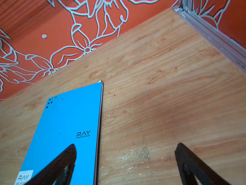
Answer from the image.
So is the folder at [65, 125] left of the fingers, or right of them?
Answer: Confirmed: left.
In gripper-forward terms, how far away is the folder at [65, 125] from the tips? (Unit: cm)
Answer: About 17.0 cm, forward only.
